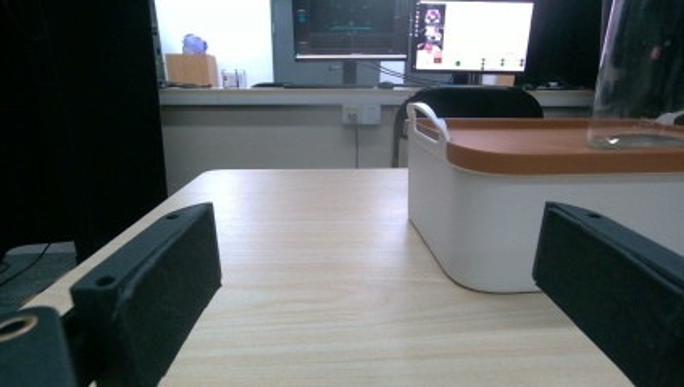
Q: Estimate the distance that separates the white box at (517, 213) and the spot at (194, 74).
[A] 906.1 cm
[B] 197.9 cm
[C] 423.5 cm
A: C
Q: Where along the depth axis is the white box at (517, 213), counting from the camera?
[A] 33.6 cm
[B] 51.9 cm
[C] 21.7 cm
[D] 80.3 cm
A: C
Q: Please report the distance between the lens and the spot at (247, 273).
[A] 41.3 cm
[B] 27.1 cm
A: B
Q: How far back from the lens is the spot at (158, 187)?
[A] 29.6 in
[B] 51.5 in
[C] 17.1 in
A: B
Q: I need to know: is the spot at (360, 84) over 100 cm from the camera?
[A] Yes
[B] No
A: A
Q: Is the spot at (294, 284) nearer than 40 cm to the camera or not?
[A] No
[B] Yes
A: B
